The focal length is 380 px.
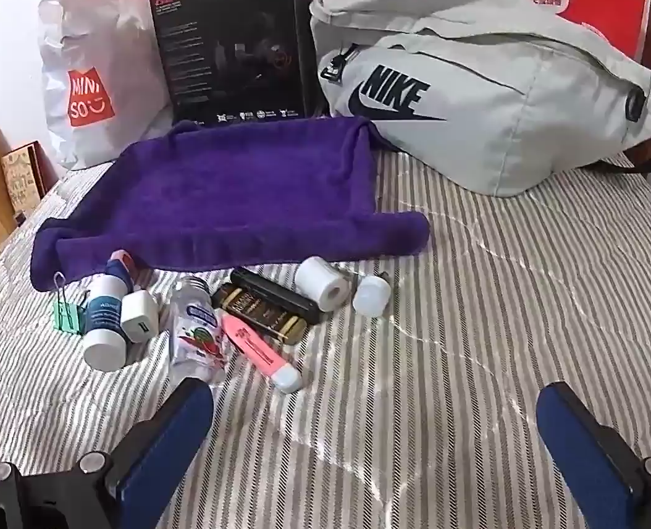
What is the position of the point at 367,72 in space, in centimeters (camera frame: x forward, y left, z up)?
(39.7, -4.3, 22.1)

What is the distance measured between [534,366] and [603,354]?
0.061 metres

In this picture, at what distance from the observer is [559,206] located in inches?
13.32

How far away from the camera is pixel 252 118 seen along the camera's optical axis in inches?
20.82

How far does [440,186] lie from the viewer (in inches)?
14.84

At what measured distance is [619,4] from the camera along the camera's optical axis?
29.7cm

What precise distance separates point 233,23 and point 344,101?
7.54 inches

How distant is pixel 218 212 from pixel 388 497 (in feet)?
0.995

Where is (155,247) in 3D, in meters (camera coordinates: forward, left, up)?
(0.314, 0.151, 0.015)

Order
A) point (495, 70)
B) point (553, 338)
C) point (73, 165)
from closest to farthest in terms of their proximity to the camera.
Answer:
point (553, 338) → point (495, 70) → point (73, 165)

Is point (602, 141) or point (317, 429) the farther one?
point (602, 141)

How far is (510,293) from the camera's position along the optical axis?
0.267m

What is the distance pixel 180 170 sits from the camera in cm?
45.4

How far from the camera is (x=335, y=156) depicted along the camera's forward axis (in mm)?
421

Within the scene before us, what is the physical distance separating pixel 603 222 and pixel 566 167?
0.071m

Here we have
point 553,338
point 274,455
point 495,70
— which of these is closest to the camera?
point 274,455

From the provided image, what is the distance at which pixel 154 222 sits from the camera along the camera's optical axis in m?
0.381

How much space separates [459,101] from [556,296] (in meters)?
0.196

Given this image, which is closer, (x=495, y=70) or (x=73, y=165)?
(x=495, y=70)

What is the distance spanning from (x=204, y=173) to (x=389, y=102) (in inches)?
9.09

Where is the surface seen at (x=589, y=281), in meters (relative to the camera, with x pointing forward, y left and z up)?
(0.265, -0.221, -0.013)

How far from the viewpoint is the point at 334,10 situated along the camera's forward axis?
37.0 centimetres

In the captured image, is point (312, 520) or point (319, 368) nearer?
point (312, 520)
